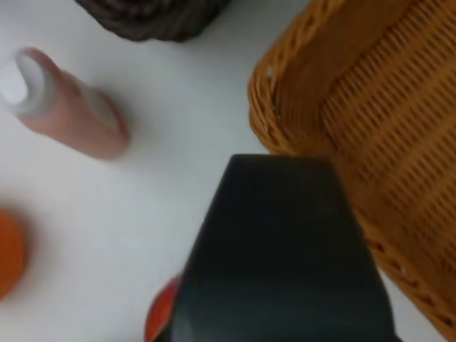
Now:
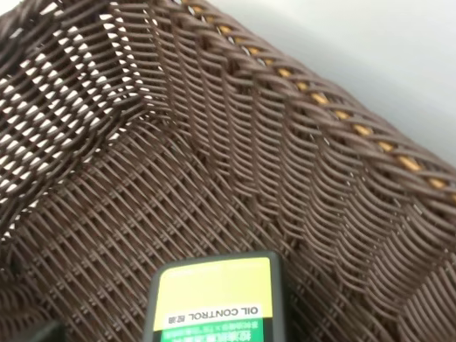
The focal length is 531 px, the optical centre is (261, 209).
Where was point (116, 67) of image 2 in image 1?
out of view
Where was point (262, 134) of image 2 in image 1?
out of view
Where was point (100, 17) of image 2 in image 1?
out of view
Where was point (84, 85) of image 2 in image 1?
out of view
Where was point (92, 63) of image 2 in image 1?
out of view
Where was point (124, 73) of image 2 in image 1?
out of view
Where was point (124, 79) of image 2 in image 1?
out of view
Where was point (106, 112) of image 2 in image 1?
out of view
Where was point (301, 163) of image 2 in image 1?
out of view
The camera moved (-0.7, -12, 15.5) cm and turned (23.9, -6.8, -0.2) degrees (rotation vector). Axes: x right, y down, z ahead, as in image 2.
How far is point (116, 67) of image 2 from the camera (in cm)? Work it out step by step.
Same point in image 1: out of view, so can't triangulate
Depth by eye ~ 31.8 cm
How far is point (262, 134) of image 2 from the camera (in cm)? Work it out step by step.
Same point in image 1: out of view, so can't triangulate
Depth by eye ~ 25.9 cm
